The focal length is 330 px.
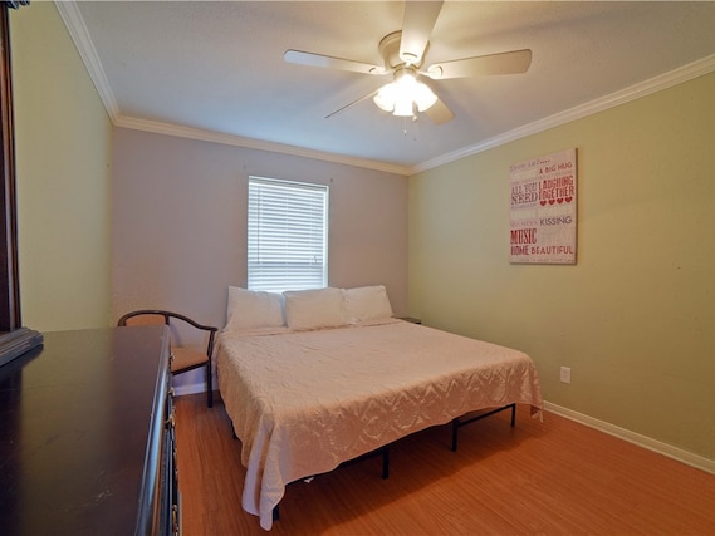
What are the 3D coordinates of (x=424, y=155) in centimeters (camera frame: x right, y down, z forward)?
(74, -124, 363)

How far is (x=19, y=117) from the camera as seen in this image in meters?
1.13

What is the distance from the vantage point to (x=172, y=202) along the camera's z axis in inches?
118

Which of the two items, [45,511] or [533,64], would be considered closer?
[45,511]

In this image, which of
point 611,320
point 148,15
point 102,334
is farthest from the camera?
point 611,320

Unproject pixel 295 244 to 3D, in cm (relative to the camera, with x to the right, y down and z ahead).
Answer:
(-64, -25, 357)

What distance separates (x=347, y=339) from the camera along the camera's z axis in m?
2.78

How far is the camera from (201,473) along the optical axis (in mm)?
1962

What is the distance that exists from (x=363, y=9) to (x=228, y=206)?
2186mm

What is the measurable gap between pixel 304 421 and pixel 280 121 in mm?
2294

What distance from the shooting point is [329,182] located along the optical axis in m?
3.69

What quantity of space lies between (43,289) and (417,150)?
310cm

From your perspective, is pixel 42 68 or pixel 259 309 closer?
pixel 42 68

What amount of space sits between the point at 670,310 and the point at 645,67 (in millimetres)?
1491

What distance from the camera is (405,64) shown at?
67.3 inches

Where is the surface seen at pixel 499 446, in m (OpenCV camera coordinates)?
(0.96, 1.19, 2.21)

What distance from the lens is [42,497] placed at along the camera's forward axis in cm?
36

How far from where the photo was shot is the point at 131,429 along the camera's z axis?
1.70 ft

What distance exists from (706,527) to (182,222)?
12.7 feet

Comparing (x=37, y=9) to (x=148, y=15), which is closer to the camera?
(x=37, y=9)

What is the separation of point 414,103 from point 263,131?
1.55 m

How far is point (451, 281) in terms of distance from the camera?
3.59m

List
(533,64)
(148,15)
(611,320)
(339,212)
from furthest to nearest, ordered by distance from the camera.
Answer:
(339,212) > (611,320) > (533,64) > (148,15)
